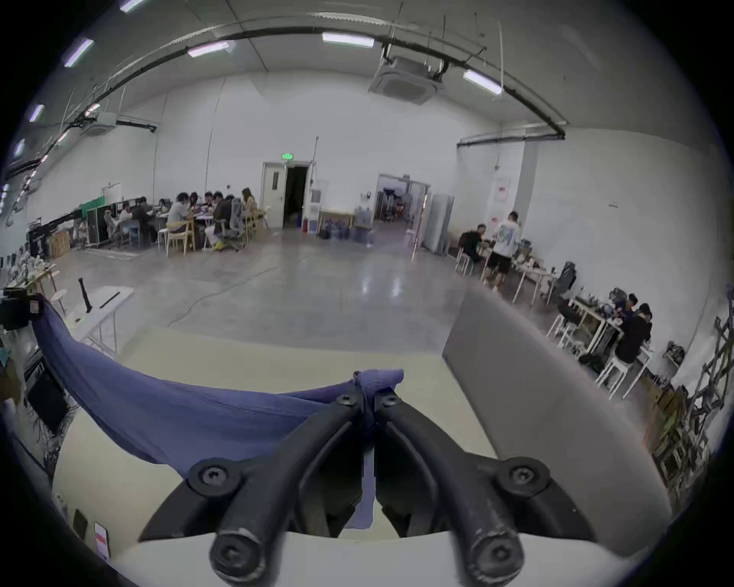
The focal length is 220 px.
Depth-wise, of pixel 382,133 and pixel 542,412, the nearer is pixel 542,412.
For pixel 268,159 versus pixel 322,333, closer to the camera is pixel 322,333.
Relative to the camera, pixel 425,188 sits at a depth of 6.3m.
